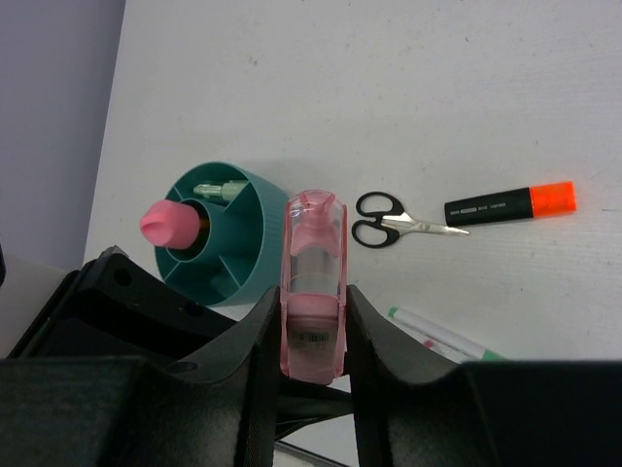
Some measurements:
> What distance separates the teal organizer seen at (251, 277) from the camera, in meters?
0.353
> What is the distance between the camera and the spot at pixel (241, 90), in meters?
0.512
> Who's closer to the camera, the spot at pixel (330, 93) or the spot at pixel (575, 176)?
spot at pixel (575, 176)
> How far does the camera sit from the spot at pixel (451, 247), in meters?
0.366
> what is distance between the spot at pixel (435, 103) and the teal organizer seen at (251, 277)
Measure in meters.
0.254
> How far is the spot at pixel (490, 158) from where the picture was taken, in meters?
0.360
> For this image, determine the depth of the spot at pixel (435, 103). Measure in meters.
0.389
